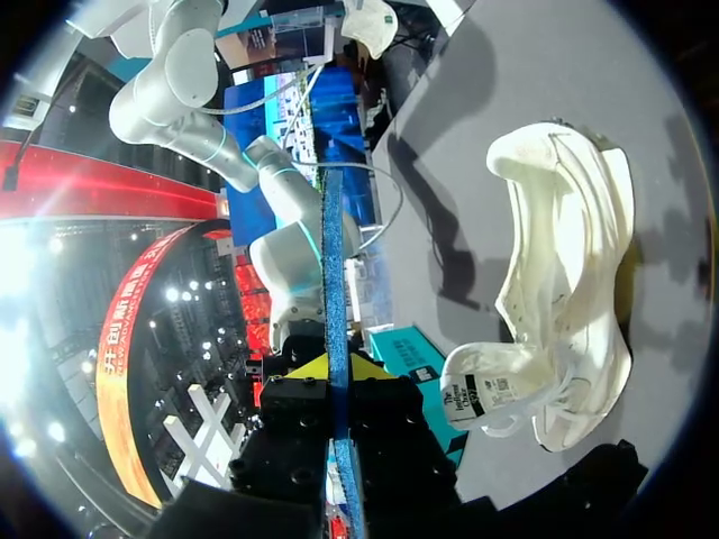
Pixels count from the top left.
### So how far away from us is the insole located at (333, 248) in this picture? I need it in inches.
About 3.6in from the camera.

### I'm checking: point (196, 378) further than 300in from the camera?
No

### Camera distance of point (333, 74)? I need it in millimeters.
About 2036mm from the camera.

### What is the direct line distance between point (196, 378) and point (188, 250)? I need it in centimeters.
Estimated: 332.1cm.

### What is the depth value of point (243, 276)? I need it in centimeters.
Its depth is about 651.4cm.

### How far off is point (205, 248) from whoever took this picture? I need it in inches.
The depth is 237.0in.

